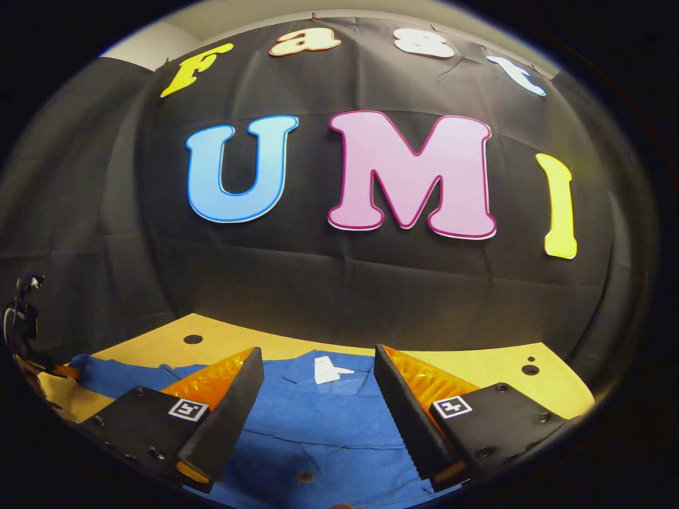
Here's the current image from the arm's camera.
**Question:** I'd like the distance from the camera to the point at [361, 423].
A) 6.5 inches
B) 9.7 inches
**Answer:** B

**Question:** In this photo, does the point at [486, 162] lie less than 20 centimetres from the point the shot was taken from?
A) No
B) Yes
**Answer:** A

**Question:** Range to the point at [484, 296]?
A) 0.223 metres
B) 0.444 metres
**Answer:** B

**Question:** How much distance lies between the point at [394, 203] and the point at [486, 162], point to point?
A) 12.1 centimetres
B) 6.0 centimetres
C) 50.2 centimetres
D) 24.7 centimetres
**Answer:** D

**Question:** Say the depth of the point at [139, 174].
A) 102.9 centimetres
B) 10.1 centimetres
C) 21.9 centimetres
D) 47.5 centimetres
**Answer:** D

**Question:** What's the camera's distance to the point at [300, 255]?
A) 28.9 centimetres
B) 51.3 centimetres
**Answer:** B

